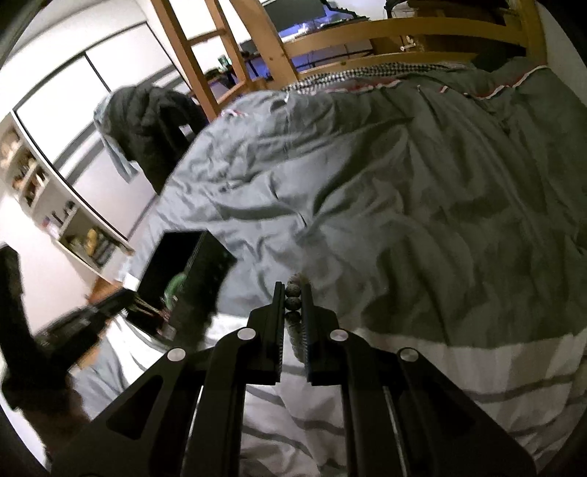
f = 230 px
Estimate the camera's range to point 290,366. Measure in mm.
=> Looks like 212 millimetres.
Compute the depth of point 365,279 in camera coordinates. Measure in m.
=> Approximately 0.220 metres.
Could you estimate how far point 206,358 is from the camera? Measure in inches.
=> Its depth is about 2.5 inches.
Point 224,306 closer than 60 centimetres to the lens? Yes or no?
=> Yes.
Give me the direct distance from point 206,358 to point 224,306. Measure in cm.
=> ~24.3 centimetres
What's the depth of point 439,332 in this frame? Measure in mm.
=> The camera is 165 millimetres from point 439,332.
